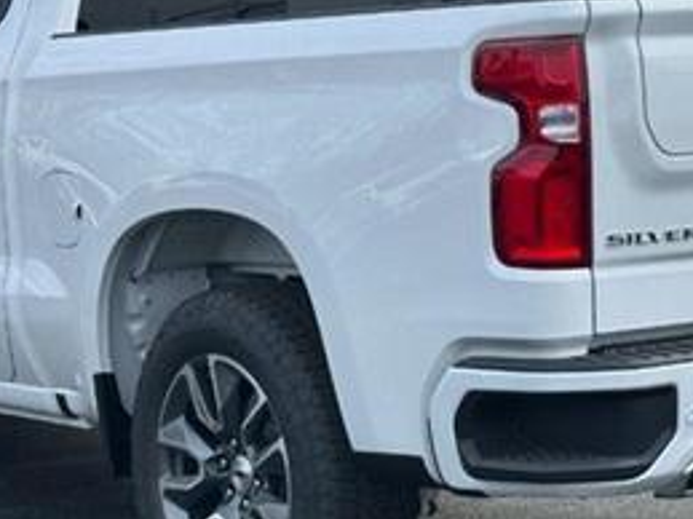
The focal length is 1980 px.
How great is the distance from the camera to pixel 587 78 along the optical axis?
12.5ft

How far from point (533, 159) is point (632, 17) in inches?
13.4

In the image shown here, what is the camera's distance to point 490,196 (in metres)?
3.87

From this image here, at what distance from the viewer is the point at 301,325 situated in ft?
14.7

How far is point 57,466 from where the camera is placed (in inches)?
275

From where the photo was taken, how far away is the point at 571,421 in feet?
12.7

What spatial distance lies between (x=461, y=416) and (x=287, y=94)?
0.85 metres

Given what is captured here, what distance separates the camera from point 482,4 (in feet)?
12.9

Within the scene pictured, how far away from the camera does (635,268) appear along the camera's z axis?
3906mm

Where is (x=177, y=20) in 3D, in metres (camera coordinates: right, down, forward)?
(-0.47, -0.67, 5.49)

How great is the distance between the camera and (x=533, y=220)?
3845 millimetres

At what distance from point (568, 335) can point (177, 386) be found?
1.23 metres

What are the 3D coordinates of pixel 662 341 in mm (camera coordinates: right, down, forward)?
(631, 163, 3958)

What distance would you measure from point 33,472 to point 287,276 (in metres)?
2.56

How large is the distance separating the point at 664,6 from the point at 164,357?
5.03 ft

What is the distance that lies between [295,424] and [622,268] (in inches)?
34.0

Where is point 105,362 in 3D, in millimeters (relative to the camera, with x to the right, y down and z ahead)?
(-608, 260, 5016)

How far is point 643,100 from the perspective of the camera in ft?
12.7
